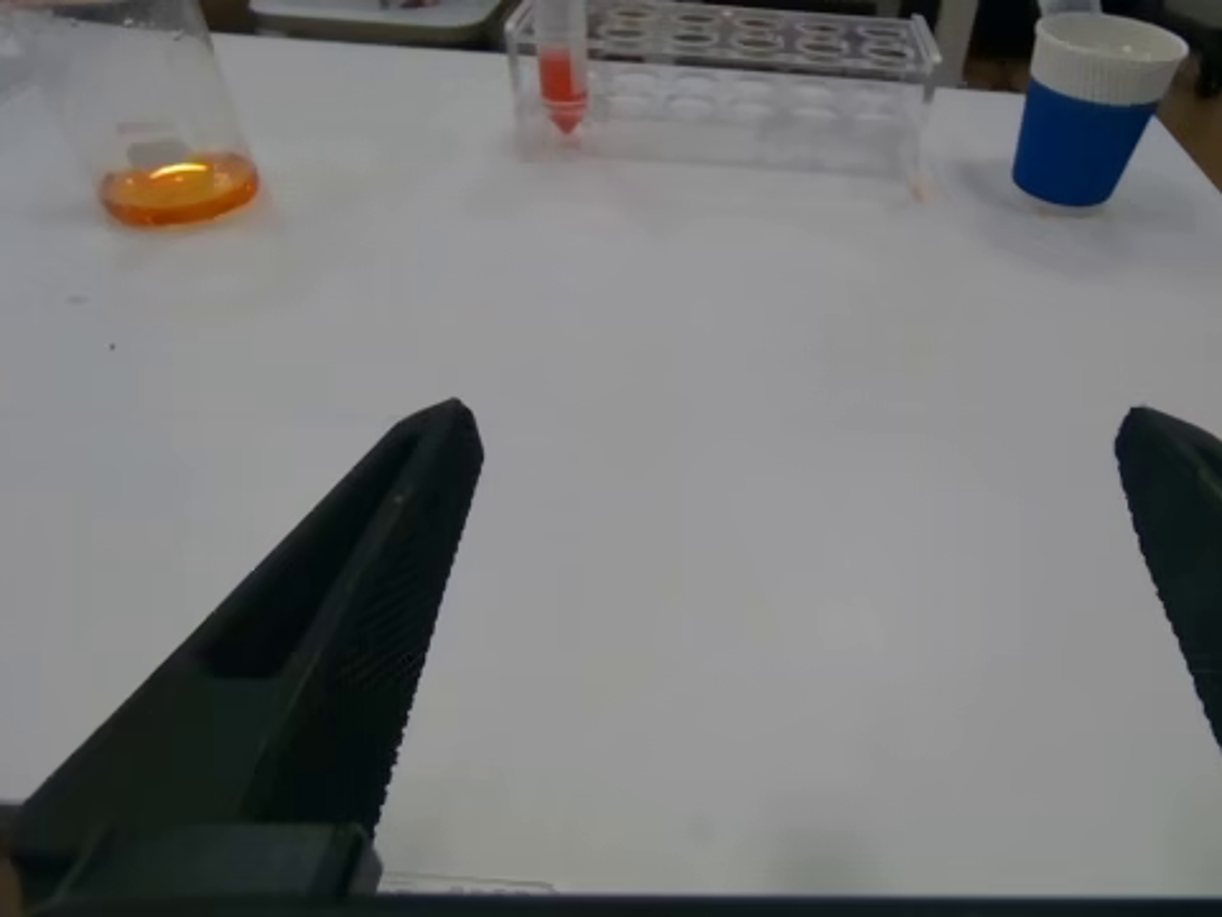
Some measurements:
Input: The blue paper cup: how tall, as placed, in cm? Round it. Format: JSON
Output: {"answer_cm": 9}
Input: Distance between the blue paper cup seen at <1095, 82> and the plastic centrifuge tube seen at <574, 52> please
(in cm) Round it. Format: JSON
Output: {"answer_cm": 28}
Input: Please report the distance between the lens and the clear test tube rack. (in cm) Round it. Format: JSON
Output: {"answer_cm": 55}
